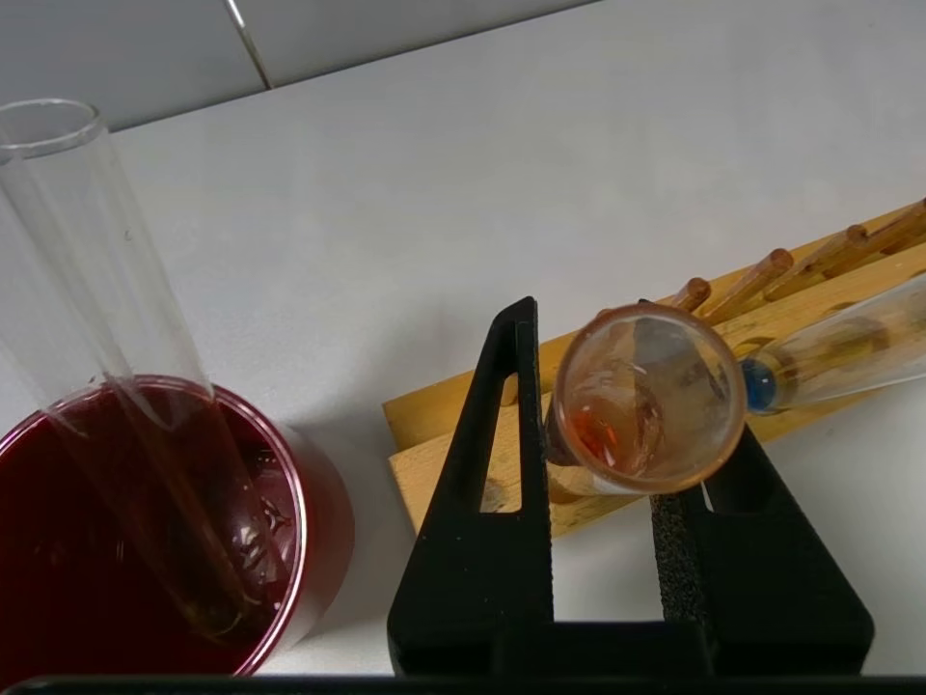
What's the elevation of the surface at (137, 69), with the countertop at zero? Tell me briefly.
Relative to the countertop, the height of the surface at (137, 69) is 2.7 cm.
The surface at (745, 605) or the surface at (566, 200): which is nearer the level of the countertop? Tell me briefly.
Of the surface at (745, 605) and the surface at (566, 200), the surface at (566, 200) is lower.
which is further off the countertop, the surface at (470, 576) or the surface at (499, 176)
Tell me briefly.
The one that's higher is the surface at (470, 576).
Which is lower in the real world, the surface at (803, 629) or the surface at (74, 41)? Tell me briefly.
Of the surface at (803, 629) and the surface at (74, 41), the surface at (74, 41) is lower.
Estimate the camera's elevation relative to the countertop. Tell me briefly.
The lens's height over the countertop is 24.9 cm.
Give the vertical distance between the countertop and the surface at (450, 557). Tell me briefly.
The surface at (450, 557) is 16.9 cm above the countertop.
